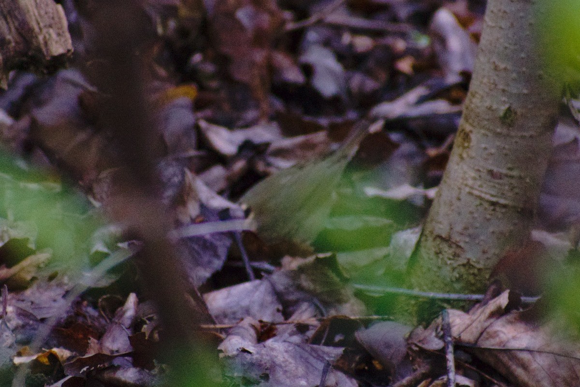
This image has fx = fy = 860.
Input: How long is the small stick at (431,293), as best you can tell (m)? Reply in plain English.
Output: I'd put the small stick at (431,293) at 0.130 m.
Input: Estimate the distance between the camera and the small stick at (431,293). Report lengths in m. Reply in plain English.
Output: Maybe 0.594 m.
